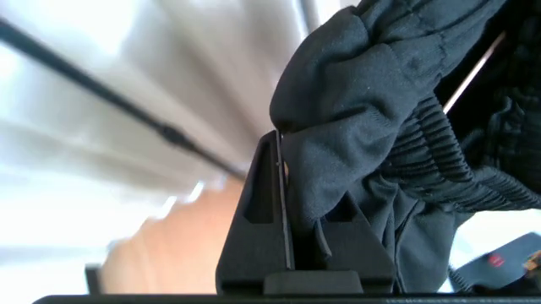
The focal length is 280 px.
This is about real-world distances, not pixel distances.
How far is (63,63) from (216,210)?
94.8 centimetres

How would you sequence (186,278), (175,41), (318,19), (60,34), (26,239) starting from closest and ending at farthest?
1. (60,34)
2. (175,41)
3. (318,19)
4. (26,239)
5. (186,278)

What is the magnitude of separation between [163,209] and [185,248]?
0.234m

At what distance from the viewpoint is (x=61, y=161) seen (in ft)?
2.490

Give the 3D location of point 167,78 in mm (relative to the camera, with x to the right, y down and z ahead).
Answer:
(-253, -188, 698)

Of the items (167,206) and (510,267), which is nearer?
(510,267)

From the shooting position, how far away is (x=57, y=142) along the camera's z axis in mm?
694

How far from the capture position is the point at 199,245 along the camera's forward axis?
1334 mm

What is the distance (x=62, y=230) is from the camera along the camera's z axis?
1.111 metres

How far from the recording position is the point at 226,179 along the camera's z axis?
1396 mm

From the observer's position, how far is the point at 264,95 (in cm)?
94.6

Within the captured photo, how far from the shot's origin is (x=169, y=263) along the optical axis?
1351 mm

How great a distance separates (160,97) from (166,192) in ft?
2.064

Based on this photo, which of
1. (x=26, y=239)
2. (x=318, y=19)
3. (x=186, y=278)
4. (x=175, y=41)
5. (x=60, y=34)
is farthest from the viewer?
(x=186, y=278)

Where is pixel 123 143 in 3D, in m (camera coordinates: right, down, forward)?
(-0.426, -0.027, 0.814)

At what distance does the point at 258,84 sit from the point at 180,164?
17.85 inches

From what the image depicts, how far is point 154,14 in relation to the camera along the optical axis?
54.7cm

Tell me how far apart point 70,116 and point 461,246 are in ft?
3.606

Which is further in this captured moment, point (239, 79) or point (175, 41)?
point (239, 79)

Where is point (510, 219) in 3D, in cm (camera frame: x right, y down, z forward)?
(69.2, 19.2, 78.3)

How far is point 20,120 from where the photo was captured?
594 mm

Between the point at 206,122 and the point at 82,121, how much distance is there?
1.193 feet

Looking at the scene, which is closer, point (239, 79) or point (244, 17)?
point (244, 17)
